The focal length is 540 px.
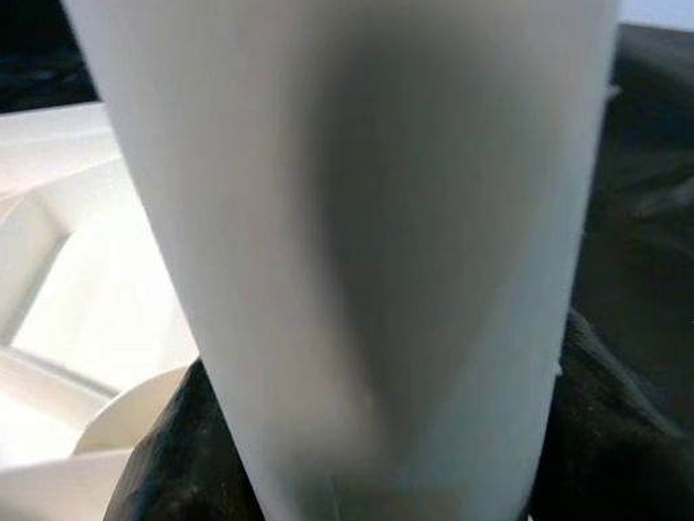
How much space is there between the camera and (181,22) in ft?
0.13

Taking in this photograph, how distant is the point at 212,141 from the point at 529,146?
0.086 feet

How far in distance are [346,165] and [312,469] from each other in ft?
0.10

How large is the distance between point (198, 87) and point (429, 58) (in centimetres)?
1.8

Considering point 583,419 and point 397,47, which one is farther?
point 583,419

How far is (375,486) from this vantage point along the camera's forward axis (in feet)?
0.17

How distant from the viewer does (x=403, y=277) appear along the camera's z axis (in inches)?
1.86

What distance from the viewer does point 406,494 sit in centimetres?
5.3

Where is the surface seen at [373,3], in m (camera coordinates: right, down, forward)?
(0.002, -0.018, 0.038)

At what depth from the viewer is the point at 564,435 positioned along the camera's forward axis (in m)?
0.06

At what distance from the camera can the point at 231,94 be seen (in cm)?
4.2

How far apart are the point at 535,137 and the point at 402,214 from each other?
0.041ft

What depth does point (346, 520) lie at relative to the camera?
5.6 cm

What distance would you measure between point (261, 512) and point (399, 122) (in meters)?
0.05

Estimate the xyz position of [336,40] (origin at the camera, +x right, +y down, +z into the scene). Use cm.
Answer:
(-0.1, -1.6, 3.9)

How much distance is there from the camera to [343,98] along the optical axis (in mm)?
40

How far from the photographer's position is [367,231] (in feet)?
0.15

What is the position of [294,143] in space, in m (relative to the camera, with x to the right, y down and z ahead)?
(-0.004, -0.009, 0.042)
